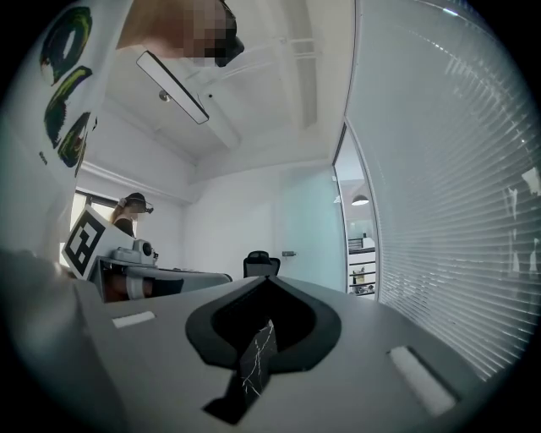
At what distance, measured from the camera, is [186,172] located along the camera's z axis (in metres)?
2.637

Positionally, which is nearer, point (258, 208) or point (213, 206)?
point (258, 208)

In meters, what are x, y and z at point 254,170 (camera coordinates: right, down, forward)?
(-0.302, -0.816, 2.376)

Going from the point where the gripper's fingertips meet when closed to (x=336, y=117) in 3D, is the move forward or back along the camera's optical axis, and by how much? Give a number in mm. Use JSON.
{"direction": "forward", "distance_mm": 1142}

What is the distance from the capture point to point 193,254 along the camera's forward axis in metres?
2.343

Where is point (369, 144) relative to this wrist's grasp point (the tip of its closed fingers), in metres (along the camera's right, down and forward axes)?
(0.786, -0.589, 0.665)

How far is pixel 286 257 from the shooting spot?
189.0 cm

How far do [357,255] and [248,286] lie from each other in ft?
8.039

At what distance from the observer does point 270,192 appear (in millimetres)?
2191

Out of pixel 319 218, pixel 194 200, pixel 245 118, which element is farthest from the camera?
pixel 194 200

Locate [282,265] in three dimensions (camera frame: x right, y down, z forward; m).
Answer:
(0.191, 0.819, 1.878)

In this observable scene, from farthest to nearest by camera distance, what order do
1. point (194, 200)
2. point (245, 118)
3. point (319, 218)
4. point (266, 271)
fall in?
point (194, 200) → point (245, 118) → point (319, 218) → point (266, 271)

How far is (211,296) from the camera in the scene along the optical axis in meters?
0.065

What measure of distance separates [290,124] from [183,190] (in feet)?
9.174

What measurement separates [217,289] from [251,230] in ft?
6.855

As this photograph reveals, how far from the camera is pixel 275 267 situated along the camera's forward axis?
1.605 m

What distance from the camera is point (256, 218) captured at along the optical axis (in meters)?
2.151

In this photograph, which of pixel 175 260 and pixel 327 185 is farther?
pixel 175 260

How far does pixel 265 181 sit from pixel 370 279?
2.572 m

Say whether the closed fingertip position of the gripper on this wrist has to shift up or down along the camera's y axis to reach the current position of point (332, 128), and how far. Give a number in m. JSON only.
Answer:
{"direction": "up", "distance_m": 1.226}

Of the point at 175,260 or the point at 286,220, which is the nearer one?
the point at 286,220

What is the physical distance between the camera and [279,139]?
2414 mm

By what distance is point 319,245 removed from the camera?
5.968ft

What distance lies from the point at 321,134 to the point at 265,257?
8.061ft

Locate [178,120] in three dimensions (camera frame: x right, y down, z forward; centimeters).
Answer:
(-173.3, -174.2, 177.0)

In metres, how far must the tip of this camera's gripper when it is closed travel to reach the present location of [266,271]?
1.682

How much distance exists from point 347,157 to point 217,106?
2388 millimetres
